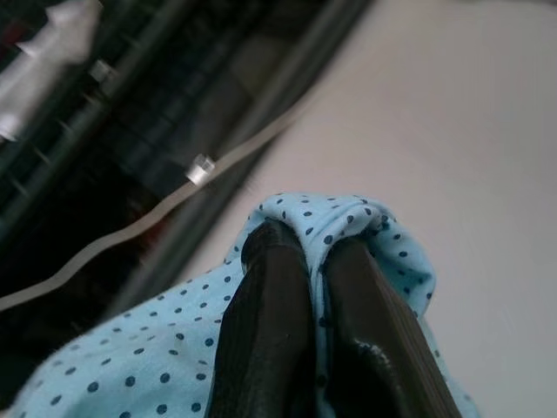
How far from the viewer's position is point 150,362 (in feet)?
0.248

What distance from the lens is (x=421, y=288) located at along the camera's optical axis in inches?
3.90

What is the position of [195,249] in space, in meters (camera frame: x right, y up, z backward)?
(-0.203, -0.111, -0.858)

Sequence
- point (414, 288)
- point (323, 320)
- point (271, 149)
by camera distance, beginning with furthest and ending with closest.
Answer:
point (271, 149) → point (414, 288) → point (323, 320)

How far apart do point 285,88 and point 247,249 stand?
2.414ft

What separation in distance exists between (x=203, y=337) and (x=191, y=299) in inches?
1.34

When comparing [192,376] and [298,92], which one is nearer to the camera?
[192,376]

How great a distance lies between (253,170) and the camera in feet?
2.498

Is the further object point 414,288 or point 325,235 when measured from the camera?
point 414,288

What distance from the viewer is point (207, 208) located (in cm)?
85.8

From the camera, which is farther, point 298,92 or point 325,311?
point 298,92

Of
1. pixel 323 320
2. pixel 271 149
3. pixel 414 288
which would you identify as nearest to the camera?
pixel 323 320

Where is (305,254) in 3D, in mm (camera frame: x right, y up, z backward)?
(5, -10, -72)

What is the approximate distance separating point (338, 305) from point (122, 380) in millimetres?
47

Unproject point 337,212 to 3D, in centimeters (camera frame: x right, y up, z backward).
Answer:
(1.3, -0.2, -7.8)

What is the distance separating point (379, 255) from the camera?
0.094 m

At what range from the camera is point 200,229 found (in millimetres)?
848

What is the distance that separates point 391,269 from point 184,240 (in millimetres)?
794

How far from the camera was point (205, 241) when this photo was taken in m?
0.861

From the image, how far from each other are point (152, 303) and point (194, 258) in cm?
76.6

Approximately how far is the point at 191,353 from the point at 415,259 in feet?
0.203

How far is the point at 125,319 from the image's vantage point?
11.2cm

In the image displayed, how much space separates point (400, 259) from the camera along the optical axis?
0.095 meters
